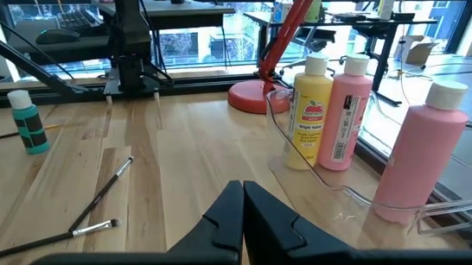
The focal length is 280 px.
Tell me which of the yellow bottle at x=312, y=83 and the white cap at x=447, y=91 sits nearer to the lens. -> white cap
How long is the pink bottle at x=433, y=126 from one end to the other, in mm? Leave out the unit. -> 139
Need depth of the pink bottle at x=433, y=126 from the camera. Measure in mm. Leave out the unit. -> 260
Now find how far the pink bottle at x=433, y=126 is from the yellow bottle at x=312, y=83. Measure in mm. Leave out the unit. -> 137
